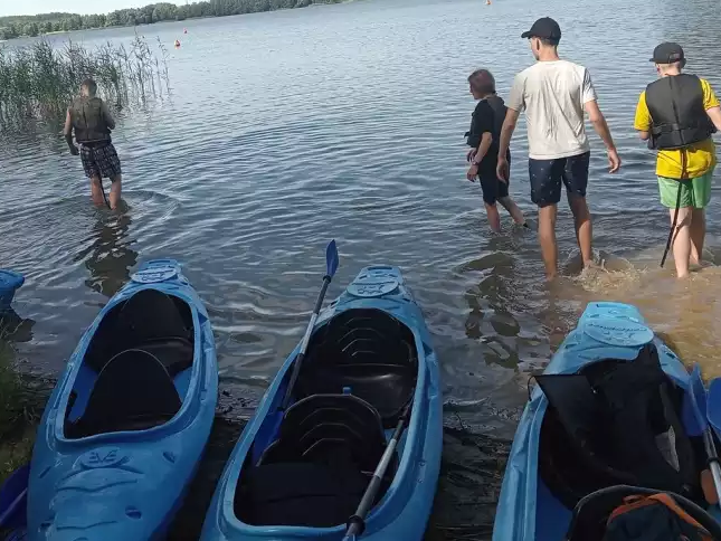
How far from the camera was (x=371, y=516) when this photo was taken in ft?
9.47

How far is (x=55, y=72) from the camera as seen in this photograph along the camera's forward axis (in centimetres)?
1716

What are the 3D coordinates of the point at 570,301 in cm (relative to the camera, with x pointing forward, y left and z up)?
(584, -169, -25)

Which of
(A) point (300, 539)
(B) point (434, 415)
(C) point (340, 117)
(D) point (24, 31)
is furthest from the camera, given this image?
(D) point (24, 31)

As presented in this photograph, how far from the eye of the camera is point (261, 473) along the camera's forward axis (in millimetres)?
3171

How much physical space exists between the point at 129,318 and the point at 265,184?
18.1ft

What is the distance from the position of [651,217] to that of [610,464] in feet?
16.3

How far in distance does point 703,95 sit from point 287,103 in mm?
12839

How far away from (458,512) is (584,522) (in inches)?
44.2

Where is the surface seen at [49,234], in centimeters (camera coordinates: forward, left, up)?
(872, 396, 46)

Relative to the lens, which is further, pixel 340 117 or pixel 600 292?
pixel 340 117

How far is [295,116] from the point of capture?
15152mm

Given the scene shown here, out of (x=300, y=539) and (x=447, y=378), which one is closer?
(x=300, y=539)

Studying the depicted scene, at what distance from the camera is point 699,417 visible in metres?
3.32

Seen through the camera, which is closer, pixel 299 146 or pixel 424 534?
pixel 424 534

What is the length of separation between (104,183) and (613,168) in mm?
7915

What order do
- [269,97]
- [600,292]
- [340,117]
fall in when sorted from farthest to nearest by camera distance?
[269,97] > [340,117] > [600,292]

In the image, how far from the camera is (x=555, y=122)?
5.53m

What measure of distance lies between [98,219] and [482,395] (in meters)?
6.37

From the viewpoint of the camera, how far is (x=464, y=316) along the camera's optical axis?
5802 millimetres

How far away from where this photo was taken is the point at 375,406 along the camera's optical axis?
421cm

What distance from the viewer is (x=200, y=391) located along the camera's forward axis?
4.18 meters

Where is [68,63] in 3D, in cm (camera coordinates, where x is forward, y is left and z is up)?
(1915, 815, 580)
